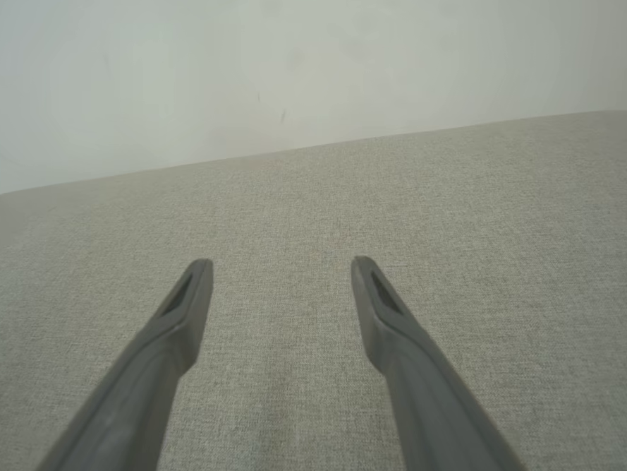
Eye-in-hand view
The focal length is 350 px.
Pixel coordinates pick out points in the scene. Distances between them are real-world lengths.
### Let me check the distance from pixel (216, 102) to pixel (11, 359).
49.3 cm.

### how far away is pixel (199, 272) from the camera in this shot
10.1 cm.

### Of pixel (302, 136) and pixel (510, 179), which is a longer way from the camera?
Pixel (302, 136).

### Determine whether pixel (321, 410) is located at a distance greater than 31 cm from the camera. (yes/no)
No.

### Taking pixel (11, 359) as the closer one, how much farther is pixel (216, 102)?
37.9 cm.

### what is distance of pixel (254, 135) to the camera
62.0 cm.

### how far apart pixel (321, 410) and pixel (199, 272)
10.7 cm.

